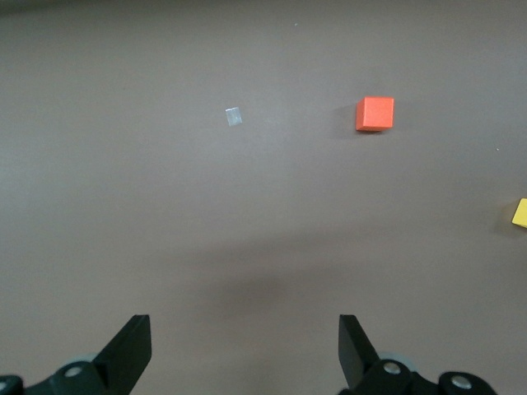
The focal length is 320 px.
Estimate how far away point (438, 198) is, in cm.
58.6
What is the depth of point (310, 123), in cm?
57.4
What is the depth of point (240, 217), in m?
0.592
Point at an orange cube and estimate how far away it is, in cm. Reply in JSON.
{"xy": [374, 109], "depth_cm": 52.7}
